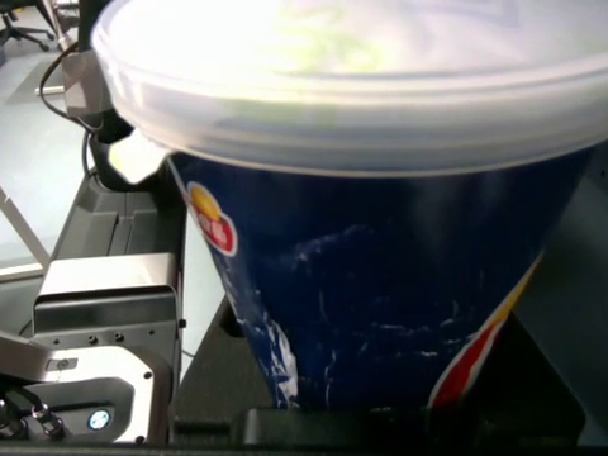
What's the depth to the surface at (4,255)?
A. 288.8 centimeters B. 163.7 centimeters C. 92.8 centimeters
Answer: B
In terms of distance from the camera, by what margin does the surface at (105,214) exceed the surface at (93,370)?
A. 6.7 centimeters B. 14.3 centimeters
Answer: B
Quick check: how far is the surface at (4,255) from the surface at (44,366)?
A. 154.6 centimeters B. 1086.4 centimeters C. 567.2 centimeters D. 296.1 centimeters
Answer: A
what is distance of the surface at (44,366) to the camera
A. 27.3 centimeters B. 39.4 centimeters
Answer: B
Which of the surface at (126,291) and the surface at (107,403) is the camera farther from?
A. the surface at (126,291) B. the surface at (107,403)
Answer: A
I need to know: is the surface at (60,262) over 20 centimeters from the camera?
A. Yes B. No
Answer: A
